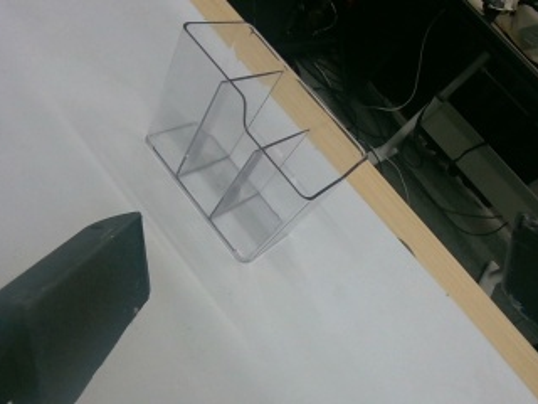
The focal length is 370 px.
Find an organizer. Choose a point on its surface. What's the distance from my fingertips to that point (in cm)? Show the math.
Where the fingertips would meet: pixel (318, 222), depth ≈ 11.2 cm
Organizer: pixel (237, 152), depth ≈ 22.1 cm
Forward = object depth - fingertip depth = 22.1 - 11.2 = 10.9 cm
Right of the fingertips ≈ -4.0 cm
Down from the fingertips ≈ -3.6 cm
Distance = √(forward² + right² + down²) = √(10.9² + (-4.0)² + (-3.6)²) = 12.2 cm
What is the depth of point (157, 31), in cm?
36.5
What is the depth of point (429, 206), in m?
1.767
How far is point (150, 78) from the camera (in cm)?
32.3
